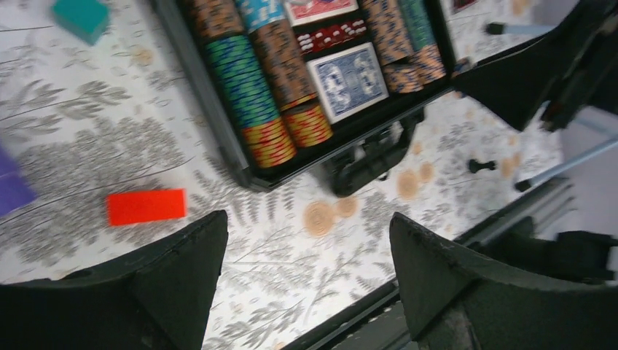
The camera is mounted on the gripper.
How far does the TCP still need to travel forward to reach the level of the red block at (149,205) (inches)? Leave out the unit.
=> 2.2
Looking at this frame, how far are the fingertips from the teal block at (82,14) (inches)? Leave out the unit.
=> 8.4
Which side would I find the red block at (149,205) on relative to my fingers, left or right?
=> left
